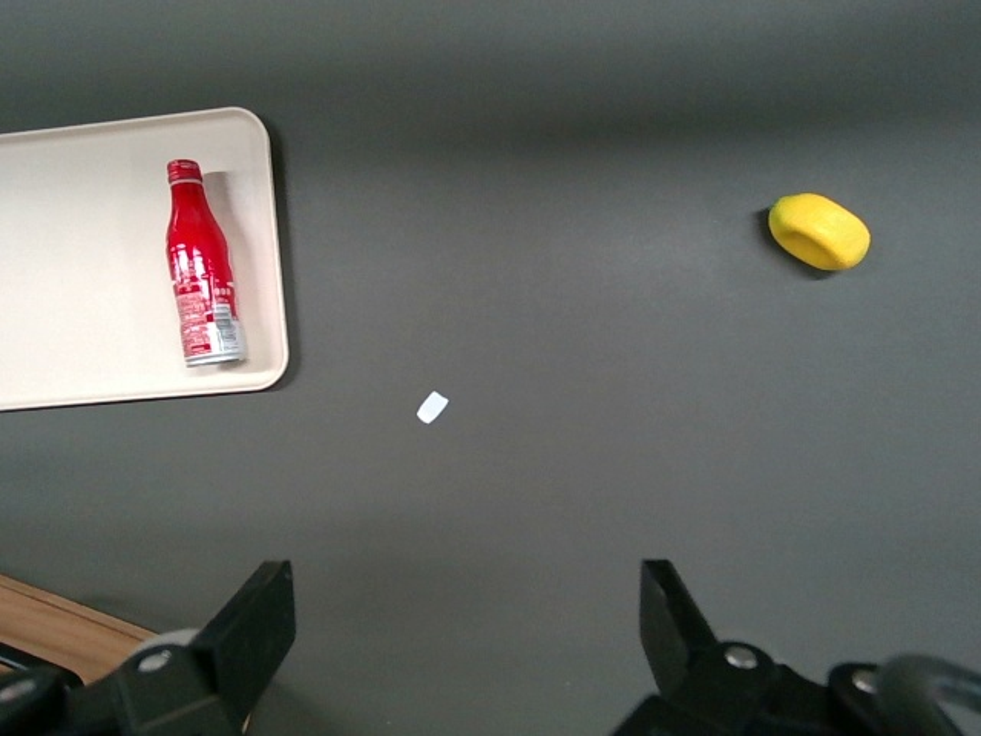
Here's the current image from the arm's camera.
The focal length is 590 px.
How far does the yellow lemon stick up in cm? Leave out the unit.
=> 5.3
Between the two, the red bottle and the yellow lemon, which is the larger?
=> red bottle
